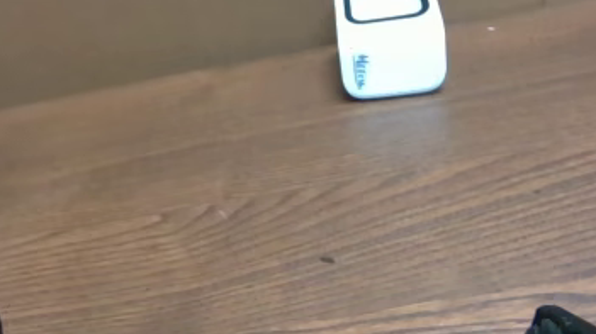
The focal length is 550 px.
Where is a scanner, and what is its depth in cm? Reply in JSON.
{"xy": [393, 31], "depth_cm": 47.1}
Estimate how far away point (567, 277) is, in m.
0.297
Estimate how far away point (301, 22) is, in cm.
62.7
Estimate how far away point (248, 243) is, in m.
0.370
